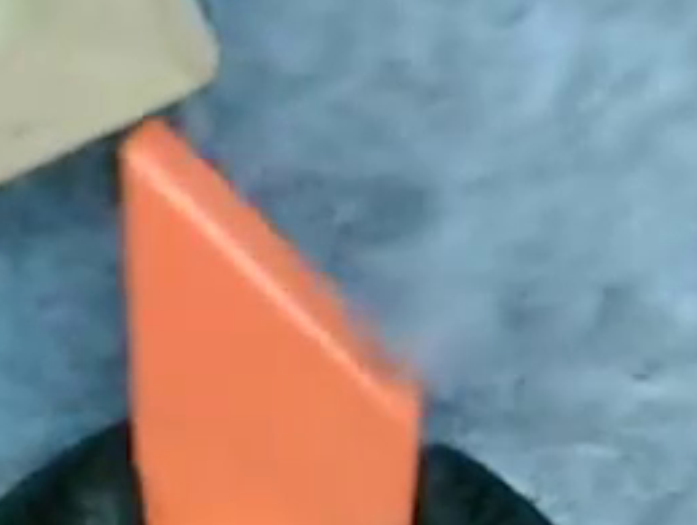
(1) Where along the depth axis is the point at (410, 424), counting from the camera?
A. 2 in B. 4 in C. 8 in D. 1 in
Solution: B. 4 in
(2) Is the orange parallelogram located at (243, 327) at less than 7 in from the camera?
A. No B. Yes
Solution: B. Yes
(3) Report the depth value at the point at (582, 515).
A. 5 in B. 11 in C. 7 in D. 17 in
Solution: A. 5 in
